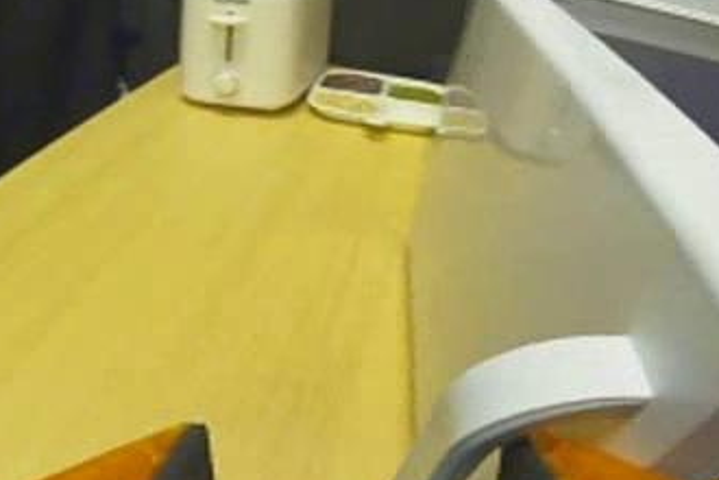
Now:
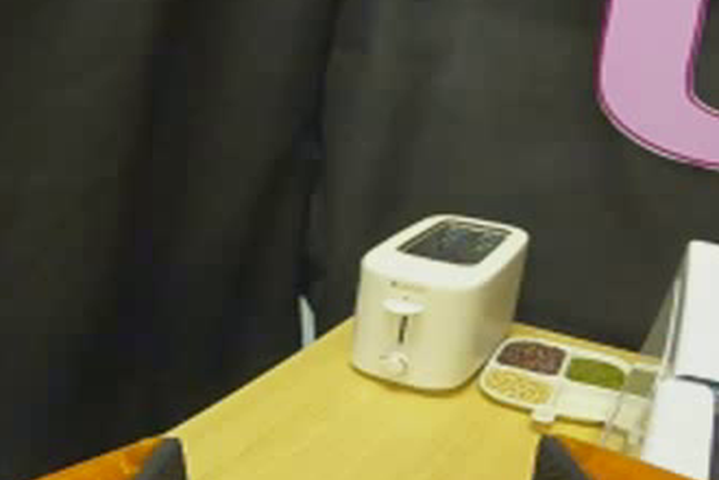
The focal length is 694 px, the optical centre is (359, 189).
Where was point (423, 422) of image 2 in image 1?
[260, 142]
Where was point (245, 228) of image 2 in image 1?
out of view
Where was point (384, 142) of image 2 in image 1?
out of view
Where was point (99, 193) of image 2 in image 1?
out of view
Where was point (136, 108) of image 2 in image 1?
out of view
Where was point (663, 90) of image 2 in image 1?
out of view
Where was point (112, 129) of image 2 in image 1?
out of view
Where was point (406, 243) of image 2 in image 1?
out of view
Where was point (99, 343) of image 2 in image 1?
out of view
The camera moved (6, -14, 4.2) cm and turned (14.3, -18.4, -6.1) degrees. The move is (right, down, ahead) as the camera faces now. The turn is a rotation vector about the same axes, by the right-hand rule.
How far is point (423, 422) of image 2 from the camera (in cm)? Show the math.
In image 1: (260, 142)
Lens distortion: too large to triangulate
Depth by eye ≈ 60.1 cm
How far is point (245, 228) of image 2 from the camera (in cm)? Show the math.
In image 1: out of view, so can't triangulate
Depth by eye ≈ 82.5 cm
